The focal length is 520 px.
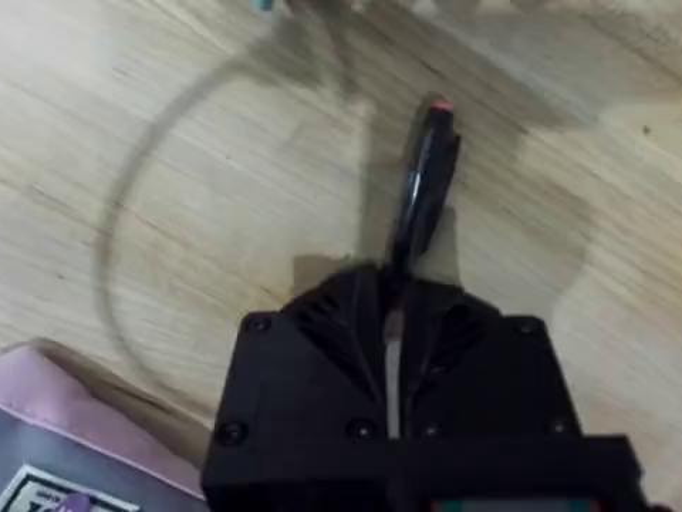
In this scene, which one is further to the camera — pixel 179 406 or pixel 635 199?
pixel 179 406

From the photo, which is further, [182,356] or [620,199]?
[182,356]

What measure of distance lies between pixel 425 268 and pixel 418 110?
0.061m

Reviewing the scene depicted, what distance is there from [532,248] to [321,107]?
99mm

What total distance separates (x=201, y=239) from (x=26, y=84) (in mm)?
78

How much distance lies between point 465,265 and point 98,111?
0.479ft

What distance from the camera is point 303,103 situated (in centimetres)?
18.9

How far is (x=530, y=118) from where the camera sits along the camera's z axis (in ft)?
0.621

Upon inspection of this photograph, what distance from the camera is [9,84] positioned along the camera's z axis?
0.190 metres

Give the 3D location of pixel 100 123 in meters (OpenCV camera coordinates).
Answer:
(-0.085, -0.047, 0.193)

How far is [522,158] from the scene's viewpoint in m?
0.193

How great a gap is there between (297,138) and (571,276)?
0.123 metres

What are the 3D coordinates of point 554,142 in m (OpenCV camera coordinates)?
(0.082, -0.043, 0.191)

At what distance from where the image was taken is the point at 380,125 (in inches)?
7.52

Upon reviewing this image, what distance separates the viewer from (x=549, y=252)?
0.203 metres

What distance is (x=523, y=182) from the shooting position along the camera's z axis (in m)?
0.196

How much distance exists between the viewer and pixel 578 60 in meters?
0.183

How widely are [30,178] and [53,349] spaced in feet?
0.220

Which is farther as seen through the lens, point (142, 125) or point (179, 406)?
point (179, 406)

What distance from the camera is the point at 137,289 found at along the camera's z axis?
20.9 centimetres

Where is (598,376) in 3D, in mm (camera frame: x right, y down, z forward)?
(112, 53, 218)
